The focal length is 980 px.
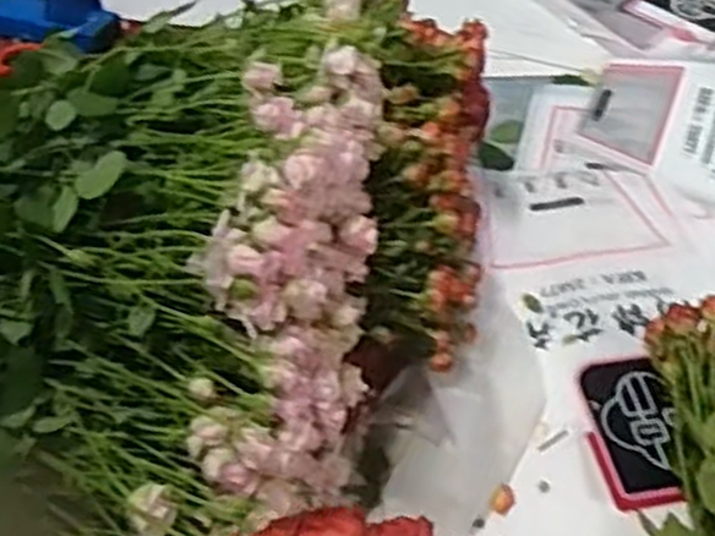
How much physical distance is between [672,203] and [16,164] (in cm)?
62.9

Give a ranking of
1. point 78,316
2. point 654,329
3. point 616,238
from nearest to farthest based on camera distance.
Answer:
point 78,316 → point 654,329 → point 616,238

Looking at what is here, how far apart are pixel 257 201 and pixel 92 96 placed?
19.4 centimetres

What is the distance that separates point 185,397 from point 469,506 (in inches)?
8.86

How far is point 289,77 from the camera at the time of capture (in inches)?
28.77

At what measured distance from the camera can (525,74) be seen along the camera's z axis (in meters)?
1.14

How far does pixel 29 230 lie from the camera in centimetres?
71.9

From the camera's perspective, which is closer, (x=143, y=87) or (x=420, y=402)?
(x=143, y=87)

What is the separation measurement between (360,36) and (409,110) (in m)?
0.13

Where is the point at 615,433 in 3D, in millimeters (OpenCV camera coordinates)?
(210, 134, 806)

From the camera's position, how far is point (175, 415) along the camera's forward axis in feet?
2.23

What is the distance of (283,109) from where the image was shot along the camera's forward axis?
2.126ft

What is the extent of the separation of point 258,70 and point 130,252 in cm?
15.9

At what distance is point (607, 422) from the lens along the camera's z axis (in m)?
0.81

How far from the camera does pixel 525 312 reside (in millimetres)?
899

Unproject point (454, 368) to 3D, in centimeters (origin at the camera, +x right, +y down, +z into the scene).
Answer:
(7.8, 7.9, 78.4)

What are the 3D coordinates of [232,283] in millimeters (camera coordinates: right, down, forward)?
(-76, 8, 603)

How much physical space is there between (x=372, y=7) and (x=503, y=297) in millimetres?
359

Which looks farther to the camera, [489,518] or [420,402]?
[420,402]

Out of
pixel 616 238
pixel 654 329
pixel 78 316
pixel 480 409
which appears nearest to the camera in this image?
pixel 78 316

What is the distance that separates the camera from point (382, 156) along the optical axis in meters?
0.77

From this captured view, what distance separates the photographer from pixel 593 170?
102.8 centimetres
